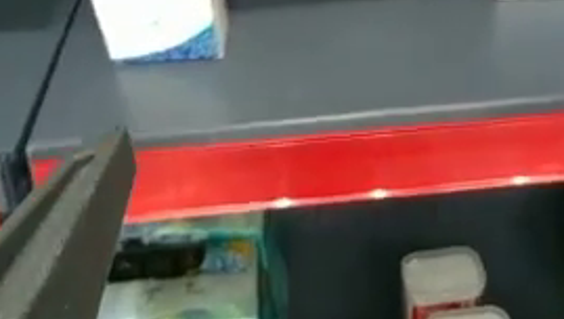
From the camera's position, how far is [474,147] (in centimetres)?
37.1

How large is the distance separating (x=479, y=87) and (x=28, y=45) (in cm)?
29.7

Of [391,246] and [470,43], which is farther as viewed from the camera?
[391,246]

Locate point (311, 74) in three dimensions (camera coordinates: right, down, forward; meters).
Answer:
(0.019, -0.050, 0.415)

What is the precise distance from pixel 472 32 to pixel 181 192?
0.207m

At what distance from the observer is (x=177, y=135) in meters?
0.382

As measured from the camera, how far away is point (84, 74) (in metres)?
0.445

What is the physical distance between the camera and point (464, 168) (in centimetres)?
37.7

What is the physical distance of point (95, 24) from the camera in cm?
49.5

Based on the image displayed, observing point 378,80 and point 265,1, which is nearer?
point 378,80

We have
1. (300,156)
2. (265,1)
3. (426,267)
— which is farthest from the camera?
(426,267)

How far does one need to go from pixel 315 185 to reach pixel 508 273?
468 mm

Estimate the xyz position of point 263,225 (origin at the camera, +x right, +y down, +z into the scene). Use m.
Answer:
(-0.015, 0.062, 0.644)

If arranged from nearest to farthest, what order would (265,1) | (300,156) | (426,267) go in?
(300,156)
(265,1)
(426,267)

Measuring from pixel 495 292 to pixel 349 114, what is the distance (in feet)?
1.555

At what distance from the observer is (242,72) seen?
0.424 m

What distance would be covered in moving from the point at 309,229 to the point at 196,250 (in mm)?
205

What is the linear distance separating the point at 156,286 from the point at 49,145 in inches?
8.78

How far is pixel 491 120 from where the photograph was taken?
0.368 metres

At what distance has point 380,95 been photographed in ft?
1.270

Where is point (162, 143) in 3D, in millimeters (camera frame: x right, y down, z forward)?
(-63, -8, 382)

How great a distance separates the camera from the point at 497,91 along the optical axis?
14.88 inches

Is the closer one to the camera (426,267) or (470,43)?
(470,43)
